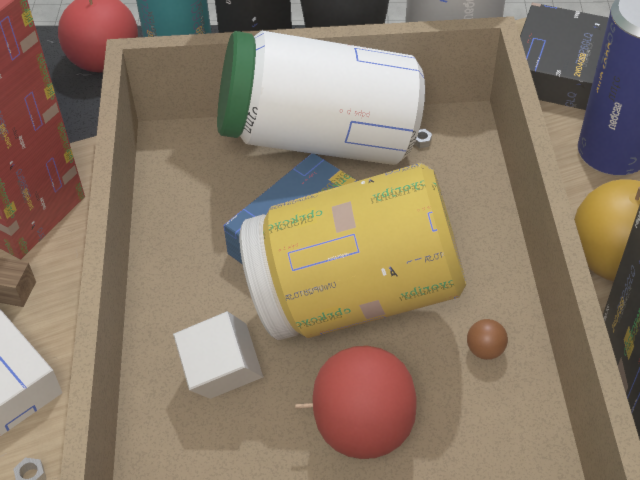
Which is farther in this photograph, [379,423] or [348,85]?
[348,85]

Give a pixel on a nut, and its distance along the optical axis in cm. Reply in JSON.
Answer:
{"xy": [27, 466], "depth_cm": 60.4}

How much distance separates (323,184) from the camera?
70.3 centimetres

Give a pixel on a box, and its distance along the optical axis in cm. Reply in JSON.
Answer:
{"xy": [562, 52], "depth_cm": 79.6}

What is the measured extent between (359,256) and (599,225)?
17.5 cm

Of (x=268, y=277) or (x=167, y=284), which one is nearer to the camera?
(x=268, y=277)

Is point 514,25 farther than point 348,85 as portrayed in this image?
Yes

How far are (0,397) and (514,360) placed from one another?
0.32m

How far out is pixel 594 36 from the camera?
807mm

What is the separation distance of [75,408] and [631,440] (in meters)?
0.29

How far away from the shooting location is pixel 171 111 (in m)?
0.79

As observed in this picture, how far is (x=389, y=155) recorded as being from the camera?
27.82 inches

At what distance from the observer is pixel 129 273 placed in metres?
0.70

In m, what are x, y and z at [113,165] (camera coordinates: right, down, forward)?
(-0.136, -0.049, 0.669)

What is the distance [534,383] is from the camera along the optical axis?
0.64m

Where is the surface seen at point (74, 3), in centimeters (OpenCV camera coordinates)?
(-19.4, -18.7, 80.5)

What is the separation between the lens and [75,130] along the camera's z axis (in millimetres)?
793

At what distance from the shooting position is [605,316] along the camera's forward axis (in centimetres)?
63.8

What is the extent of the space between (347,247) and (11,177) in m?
0.24
